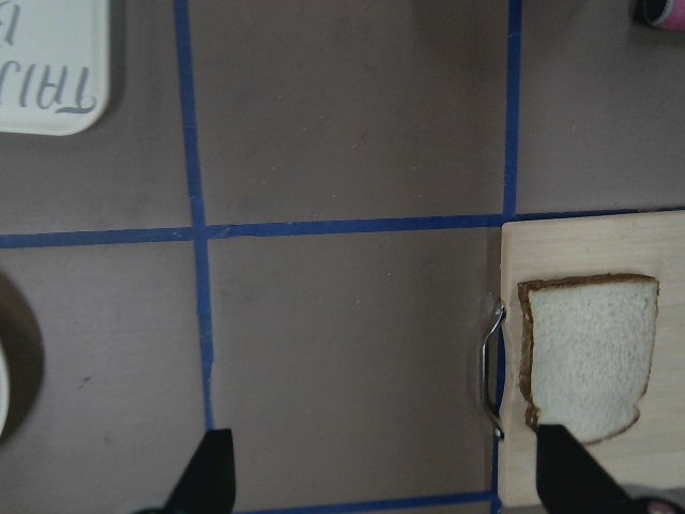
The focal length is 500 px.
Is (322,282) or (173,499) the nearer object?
(173,499)

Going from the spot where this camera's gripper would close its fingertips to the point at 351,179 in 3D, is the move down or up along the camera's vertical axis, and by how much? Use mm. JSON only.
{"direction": "up", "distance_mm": 116}

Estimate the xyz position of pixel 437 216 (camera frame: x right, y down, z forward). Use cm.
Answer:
(7.1, -3.1, 38.2)

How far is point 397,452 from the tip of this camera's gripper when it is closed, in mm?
279

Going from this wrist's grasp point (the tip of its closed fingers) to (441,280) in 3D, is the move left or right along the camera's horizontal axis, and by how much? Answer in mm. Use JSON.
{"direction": "right", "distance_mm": 64}

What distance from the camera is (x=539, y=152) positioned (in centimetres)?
37.9

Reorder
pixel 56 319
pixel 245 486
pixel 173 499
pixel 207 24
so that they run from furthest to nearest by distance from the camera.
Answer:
1. pixel 245 486
2. pixel 56 319
3. pixel 207 24
4. pixel 173 499

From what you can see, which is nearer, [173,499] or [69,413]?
[173,499]

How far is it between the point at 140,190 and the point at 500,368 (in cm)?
31.4

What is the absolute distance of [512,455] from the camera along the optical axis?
0.412m

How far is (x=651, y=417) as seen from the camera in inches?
16.33

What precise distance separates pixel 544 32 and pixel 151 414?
41.7 cm

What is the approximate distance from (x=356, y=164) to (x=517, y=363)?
0.201 meters

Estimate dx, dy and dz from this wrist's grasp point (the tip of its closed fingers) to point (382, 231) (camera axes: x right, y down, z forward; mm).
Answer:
(17, -77, 221)

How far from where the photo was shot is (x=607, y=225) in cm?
38.0

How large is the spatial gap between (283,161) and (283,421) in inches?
8.15

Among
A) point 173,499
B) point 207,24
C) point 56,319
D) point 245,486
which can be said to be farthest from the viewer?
point 245,486

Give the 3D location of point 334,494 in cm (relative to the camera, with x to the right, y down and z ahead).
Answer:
(-0.9, 20.0, 41.9)

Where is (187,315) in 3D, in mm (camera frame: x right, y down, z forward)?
(-120, 45, 381)

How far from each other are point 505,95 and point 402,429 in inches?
10.87

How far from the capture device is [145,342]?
382mm

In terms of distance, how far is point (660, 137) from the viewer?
15.14 inches

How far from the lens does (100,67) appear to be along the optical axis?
0.340 metres

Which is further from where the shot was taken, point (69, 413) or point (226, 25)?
point (69, 413)

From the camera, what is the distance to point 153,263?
37.2 cm

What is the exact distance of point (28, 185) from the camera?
0.354 meters

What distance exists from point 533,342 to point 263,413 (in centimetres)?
21.8
